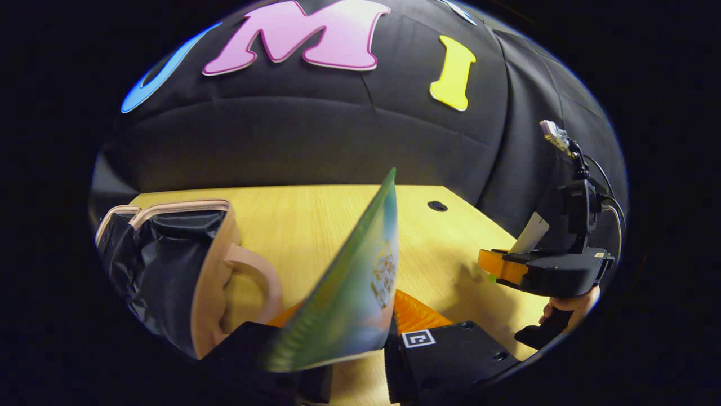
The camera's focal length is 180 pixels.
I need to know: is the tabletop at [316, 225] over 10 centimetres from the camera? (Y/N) Y
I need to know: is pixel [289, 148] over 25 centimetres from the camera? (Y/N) Y
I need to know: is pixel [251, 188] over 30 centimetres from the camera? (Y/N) Y
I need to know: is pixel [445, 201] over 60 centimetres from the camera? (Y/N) N
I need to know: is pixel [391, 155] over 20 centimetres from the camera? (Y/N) Y
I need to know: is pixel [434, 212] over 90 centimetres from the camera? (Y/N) N
